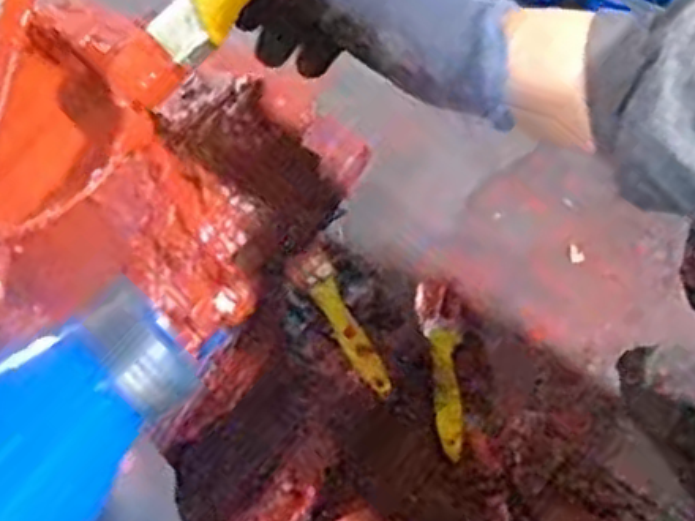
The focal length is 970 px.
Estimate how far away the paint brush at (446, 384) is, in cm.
81.7
